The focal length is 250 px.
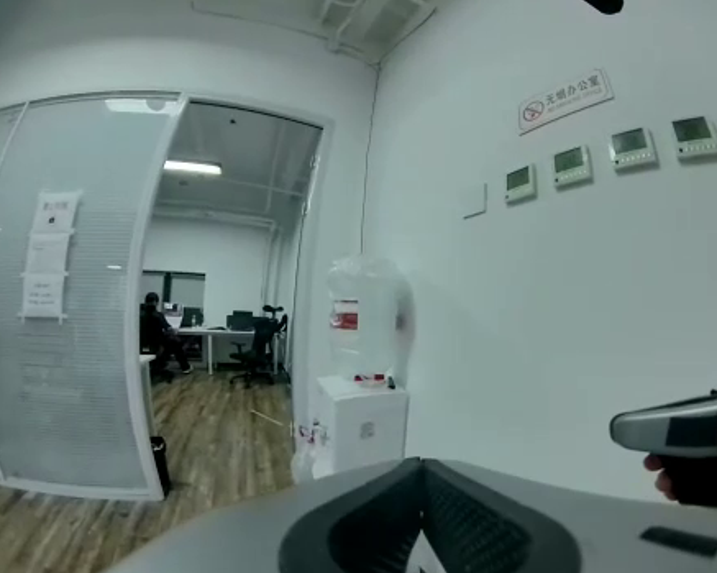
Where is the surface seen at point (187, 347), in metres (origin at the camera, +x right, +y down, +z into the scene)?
(-3.177, 0.966, 4.220)

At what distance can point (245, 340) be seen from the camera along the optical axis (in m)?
4.36

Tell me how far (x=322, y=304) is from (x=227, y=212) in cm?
419.0

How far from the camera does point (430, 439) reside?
2.268 feet

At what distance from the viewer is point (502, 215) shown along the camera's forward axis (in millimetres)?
576

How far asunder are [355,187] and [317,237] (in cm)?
38.8

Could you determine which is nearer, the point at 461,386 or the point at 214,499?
the point at 461,386

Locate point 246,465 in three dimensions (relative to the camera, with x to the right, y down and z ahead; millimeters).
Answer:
(-900, 1259, 1522)

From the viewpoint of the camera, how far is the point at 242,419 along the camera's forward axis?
235.8 centimetres

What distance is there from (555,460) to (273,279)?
5.06 metres

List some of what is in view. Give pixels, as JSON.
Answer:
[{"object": "white water dispenser", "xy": [361, 396]}]

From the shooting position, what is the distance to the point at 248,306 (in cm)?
474.8

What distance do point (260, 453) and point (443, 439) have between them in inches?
68.18

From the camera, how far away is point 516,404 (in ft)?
1.46

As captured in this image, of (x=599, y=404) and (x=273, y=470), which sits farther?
(x=273, y=470)

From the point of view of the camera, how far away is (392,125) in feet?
4.36

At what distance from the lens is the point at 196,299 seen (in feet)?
14.84

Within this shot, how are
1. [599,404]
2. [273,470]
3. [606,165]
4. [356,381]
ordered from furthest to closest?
1. [273,470]
2. [356,381]
3. [606,165]
4. [599,404]
